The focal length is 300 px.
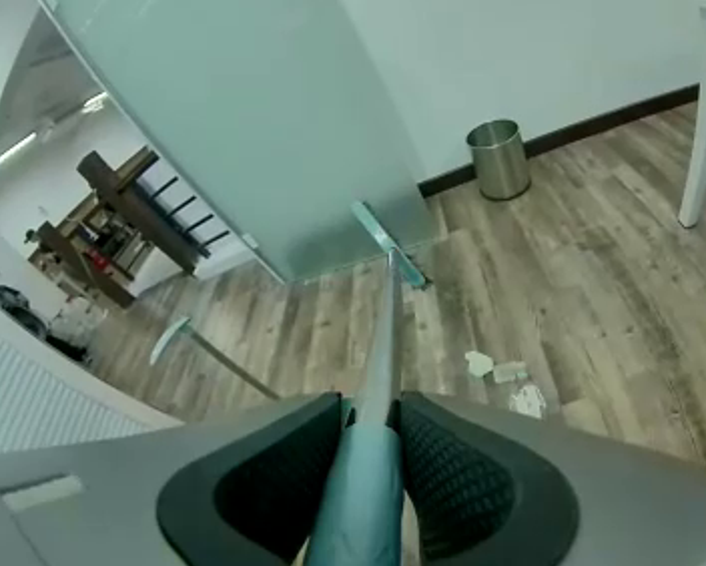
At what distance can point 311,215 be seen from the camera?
4.198ft

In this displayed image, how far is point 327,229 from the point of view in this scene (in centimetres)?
133.3

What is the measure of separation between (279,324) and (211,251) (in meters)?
1.17

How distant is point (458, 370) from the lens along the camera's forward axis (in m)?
0.92

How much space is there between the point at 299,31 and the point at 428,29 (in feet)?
1.72

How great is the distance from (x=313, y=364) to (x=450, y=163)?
112.0cm

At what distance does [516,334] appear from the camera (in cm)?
87.8

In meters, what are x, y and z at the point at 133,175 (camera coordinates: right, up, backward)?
(-1.488, 0.680, -1.714)

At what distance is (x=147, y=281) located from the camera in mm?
2985

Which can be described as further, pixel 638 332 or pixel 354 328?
pixel 354 328

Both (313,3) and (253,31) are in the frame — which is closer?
(313,3)

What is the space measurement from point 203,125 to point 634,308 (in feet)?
5.28

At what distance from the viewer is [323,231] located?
1.34 meters

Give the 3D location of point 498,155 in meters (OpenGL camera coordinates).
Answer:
(0.592, 0.512, -1.078)

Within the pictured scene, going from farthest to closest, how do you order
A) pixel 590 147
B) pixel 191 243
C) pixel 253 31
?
pixel 191 243
pixel 590 147
pixel 253 31

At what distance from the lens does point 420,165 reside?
137.2cm

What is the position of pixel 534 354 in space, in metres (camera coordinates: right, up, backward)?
(0.535, -0.223, -0.810)

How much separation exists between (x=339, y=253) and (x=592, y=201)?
3.705 feet

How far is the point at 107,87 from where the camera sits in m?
0.89

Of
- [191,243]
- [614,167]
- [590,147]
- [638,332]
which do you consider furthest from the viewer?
[191,243]

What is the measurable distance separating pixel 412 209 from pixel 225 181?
0.80 meters

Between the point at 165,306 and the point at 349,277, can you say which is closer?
the point at 349,277

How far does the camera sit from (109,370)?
2306 mm
